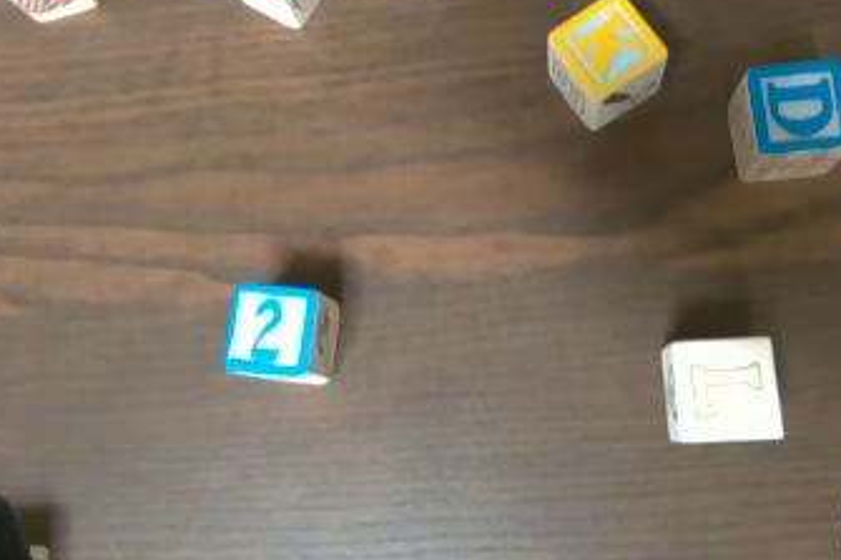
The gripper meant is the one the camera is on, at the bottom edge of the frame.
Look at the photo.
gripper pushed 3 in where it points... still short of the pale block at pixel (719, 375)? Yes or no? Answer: Yes.
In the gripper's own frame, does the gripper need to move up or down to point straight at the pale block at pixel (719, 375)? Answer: Go down.
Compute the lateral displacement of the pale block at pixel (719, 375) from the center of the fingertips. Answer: Best guess: 90 mm right.
